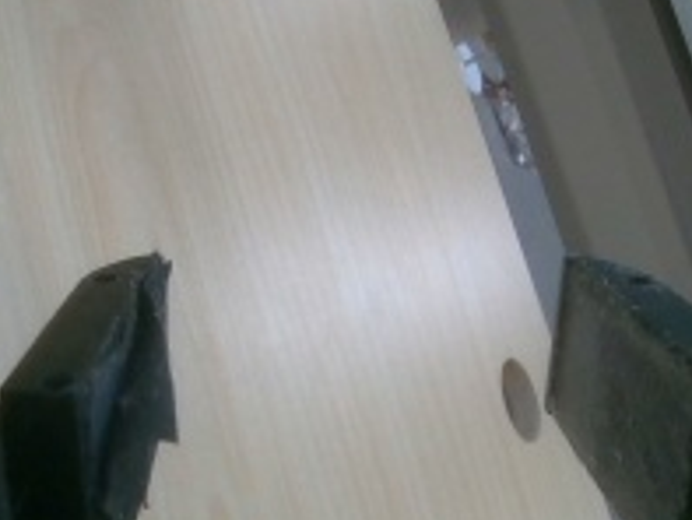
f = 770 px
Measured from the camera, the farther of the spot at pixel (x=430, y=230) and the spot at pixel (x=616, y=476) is the spot at pixel (x=430, y=230).
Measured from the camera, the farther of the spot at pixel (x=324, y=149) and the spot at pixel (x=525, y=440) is the spot at pixel (x=525, y=440).
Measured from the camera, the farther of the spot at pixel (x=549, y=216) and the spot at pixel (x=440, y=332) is the spot at pixel (x=549, y=216).
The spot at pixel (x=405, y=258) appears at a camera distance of 40.4 cm.
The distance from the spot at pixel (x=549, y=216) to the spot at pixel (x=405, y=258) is 87.1 cm.
